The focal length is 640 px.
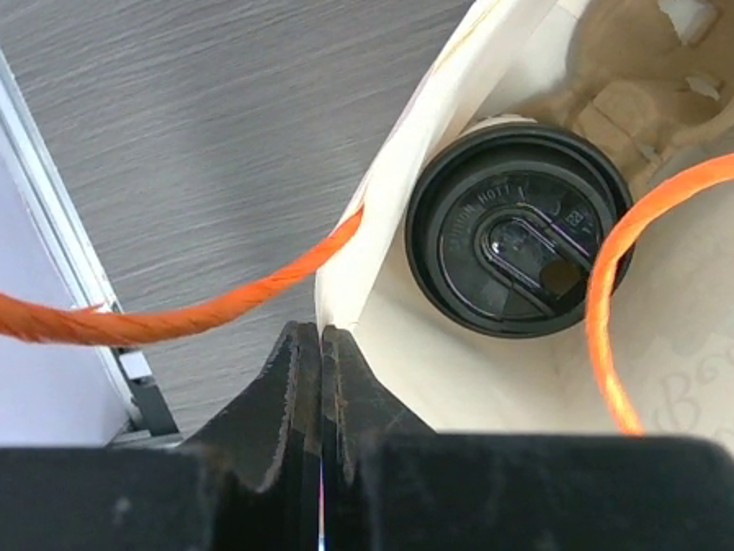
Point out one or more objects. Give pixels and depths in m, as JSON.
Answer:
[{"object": "cardboard carrier", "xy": [692, 4], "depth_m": 0.283}]

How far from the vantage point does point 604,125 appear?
29.5 cm

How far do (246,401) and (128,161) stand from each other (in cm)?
34.7

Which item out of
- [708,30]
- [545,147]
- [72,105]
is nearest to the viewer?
[545,147]

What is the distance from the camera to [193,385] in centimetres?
46.1

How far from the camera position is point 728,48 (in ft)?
0.919

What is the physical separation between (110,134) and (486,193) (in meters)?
0.263

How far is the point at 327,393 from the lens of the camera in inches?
3.96

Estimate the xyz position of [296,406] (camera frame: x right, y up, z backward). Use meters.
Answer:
(-0.010, -0.019, -0.093)

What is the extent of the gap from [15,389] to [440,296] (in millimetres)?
329

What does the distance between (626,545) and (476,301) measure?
0.728ft

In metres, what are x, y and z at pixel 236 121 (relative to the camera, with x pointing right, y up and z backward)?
(-0.079, 0.093, -0.382)

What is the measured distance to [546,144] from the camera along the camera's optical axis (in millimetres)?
242

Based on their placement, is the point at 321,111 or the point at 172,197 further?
the point at 172,197

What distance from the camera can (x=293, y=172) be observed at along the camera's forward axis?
38.9 cm

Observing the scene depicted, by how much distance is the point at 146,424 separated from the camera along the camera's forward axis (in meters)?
0.516

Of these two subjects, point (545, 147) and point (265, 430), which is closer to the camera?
point (265, 430)

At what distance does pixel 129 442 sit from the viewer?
510 mm
